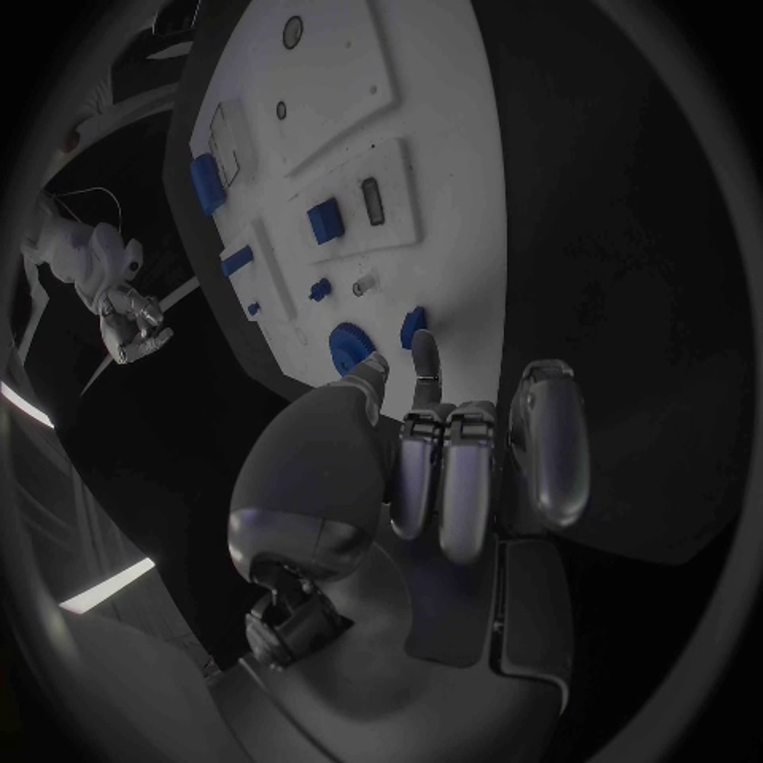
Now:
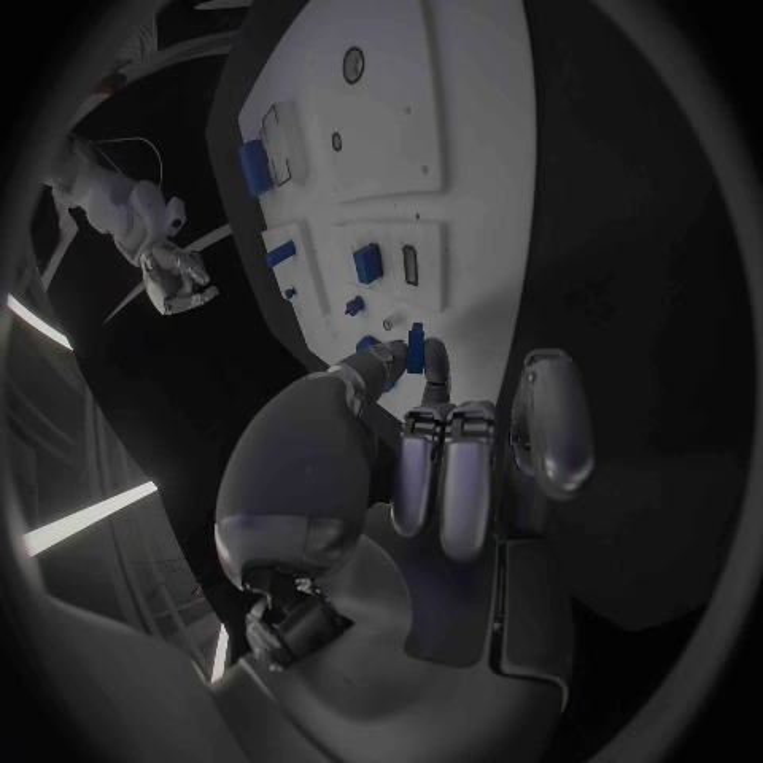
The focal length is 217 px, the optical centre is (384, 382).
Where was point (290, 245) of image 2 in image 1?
[246, 250]
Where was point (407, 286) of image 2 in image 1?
[374, 230]
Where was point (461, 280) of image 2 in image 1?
[433, 196]
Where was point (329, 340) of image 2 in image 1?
[301, 351]
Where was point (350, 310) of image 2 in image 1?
[315, 295]
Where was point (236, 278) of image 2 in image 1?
[207, 331]
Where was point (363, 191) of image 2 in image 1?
[312, 145]
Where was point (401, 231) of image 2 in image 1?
[357, 166]
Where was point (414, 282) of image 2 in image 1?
[380, 221]
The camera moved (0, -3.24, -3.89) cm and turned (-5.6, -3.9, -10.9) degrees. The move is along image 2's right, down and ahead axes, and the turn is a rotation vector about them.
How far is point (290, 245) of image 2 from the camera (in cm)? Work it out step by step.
In image 1: (246, 250)
Lens distortion: too large to triangulate
Estimated depth ≈ 23.9 cm
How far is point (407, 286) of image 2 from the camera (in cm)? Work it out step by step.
In image 1: (374, 230)
Lens distortion: too large to triangulate
Estimated depth ≈ 15.8 cm
